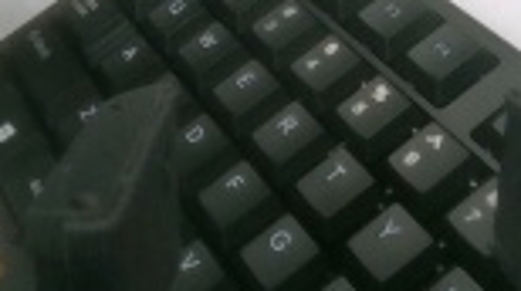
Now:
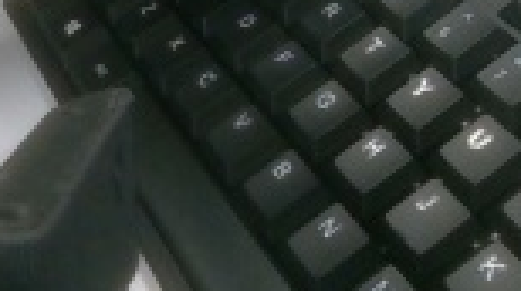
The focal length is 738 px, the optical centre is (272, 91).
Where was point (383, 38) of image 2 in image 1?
[343, 164]
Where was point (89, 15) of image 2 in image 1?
[25, 117]
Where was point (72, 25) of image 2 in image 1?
[5, 129]
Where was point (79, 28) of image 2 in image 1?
[13, 134]
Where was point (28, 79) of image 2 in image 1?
out of view
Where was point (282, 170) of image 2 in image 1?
out of view
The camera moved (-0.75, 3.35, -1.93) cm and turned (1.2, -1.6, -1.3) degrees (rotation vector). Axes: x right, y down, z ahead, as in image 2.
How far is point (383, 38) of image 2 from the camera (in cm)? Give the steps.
Match in image 1: (343, 164)
Lens distortion: small
Corrected for the turn = (343, 164) rotated by (-1.2, 1.6, 1.3) degrees = (362, 182)
Shift in y = 182 - 38 = 144 px
Pixels from centre = 182 - 91 = 91 px
Depth = (focal length · move down - pixels from centre · move ahead) / shift = (738 · 3.35 - 91 · (-1.93)) / 144 = (2472.3 - (-175.63)) / 144 = 2647.93 / 144 = 18.4 cm
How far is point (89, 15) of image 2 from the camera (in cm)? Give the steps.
Match in image 1: (25, 117)
Lens distortion: small
Corrected for the turn = (25, 117) rotated by (-1.2, 1.6, 1.3) degrees = (47, 127)
Shift in y = 127 - 15 = 112 px
Pixels from centre = 127 - 91 = 36 px
Depth = (focal length · move down - pixels from centre · move ahead) / shift = (738 · 3.35 - 36 · (-1.93)) / 112 = (2472.3 - (-69.48)) / 112 = 2541.78 / 112 = 22.7 cm
